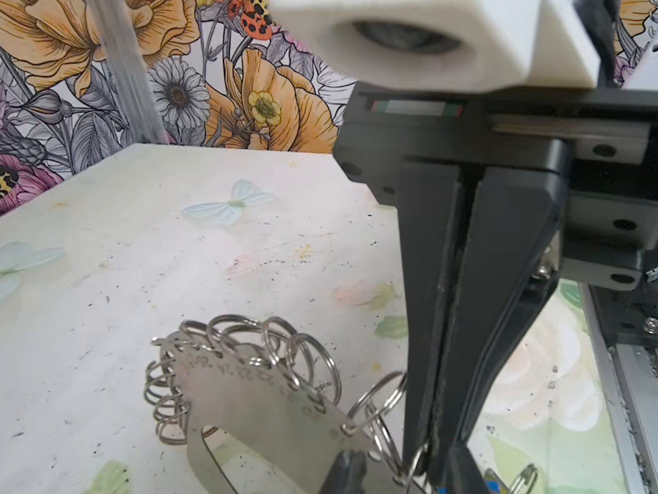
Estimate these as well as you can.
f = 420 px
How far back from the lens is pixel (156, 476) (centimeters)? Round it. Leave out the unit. 30
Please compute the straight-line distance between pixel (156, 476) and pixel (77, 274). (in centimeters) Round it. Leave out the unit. 27
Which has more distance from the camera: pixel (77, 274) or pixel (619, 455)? pixel (77, 274)
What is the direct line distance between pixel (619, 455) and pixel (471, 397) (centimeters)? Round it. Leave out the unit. 23
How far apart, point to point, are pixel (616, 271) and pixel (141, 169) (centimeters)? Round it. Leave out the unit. 71
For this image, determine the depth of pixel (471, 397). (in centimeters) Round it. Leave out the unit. 11
